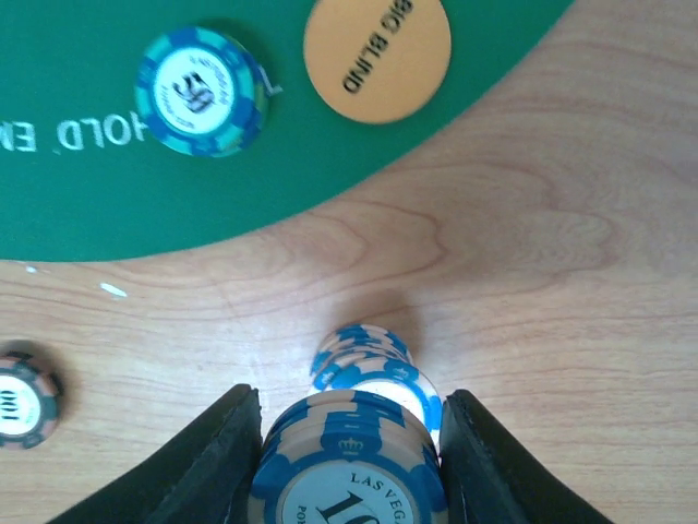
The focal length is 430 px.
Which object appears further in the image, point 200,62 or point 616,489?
point 616,489

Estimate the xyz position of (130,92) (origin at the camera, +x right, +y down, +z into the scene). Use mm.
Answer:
(-80, -62, 155)

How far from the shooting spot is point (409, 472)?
78mm

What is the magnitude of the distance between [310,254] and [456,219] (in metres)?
0.06

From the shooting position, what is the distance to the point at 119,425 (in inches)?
7.15

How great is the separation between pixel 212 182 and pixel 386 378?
0.308ft

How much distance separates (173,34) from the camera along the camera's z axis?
0.14m

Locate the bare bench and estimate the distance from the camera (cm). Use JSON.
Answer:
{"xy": [567, 218], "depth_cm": 15.3}

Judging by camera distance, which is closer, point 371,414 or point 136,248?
point 371,414

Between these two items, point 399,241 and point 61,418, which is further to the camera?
point 61,418

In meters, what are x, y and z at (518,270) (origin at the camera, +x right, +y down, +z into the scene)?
(0.062, 0.003, 0.158)

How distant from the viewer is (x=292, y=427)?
0.08 metres

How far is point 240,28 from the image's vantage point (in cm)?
14.8

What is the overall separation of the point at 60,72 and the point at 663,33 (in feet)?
0.69

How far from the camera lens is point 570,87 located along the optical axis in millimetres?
145

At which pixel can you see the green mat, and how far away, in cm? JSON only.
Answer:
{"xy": [65, 209], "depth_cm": 16.5}

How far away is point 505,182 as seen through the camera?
0.500 ft

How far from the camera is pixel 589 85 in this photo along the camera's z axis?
5.70 inches

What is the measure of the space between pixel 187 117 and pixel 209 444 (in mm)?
113
